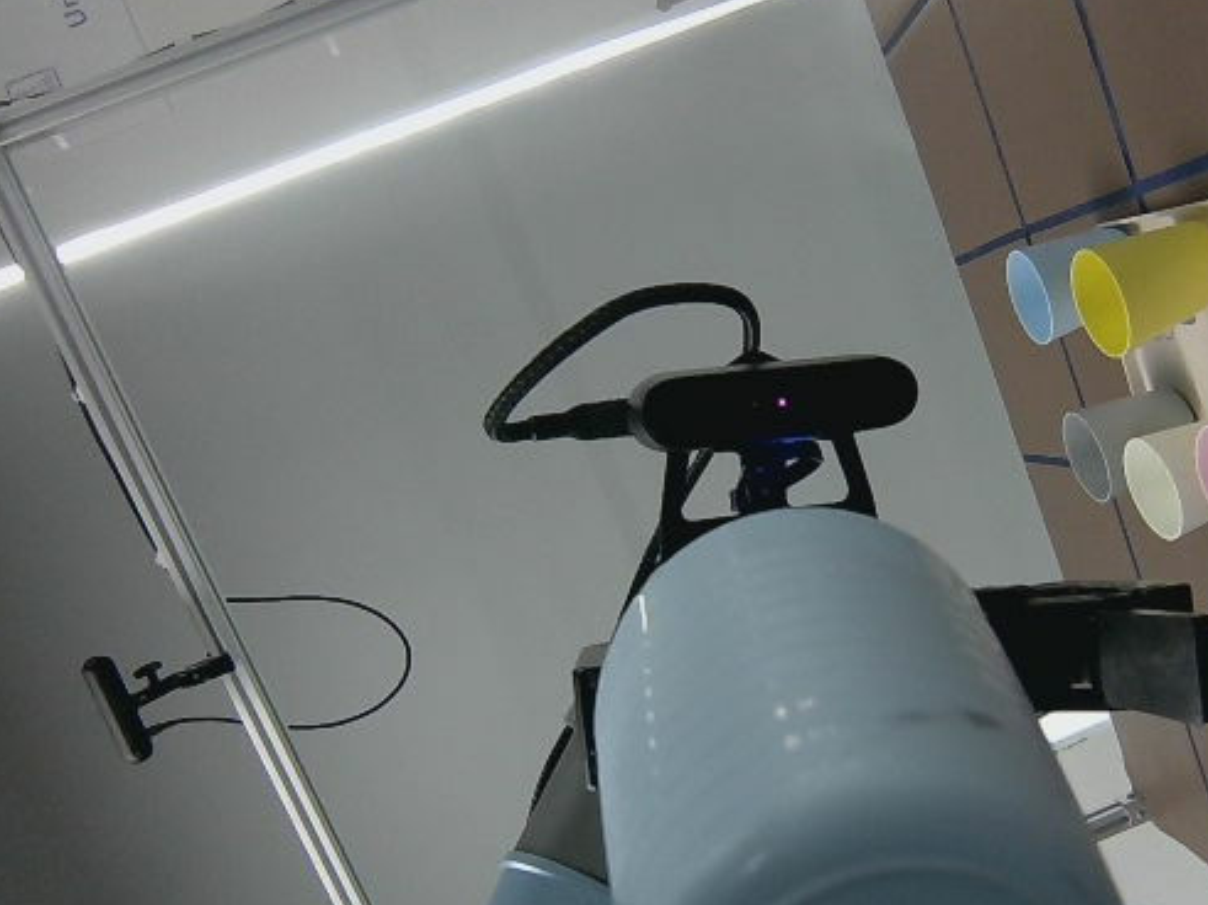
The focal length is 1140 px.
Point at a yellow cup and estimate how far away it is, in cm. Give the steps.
Pixel: (1142, 286)
Endpoints: (1130, 237), (1174, 325)
Span in pixels = √((1174 − 1130)² + (325 − 237)²) = 98 px
Physical span ≈ 6.6 cm
Depth = focal length × physical span ÷ span in pixels = 1140 × 6.6 ÷ 98 = 76.8 cm
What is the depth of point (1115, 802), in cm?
154.2
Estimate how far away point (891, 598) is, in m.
0.163
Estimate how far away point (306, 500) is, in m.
2.308
